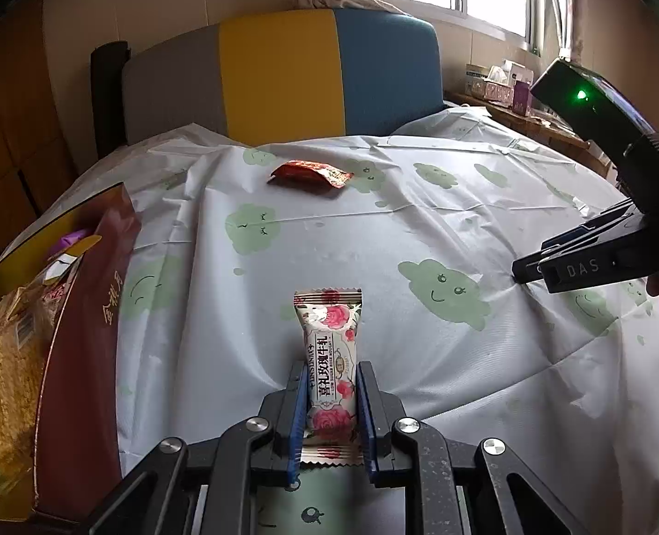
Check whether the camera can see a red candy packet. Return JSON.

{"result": true}

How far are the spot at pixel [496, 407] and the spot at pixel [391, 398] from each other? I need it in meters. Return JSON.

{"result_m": 0.062}

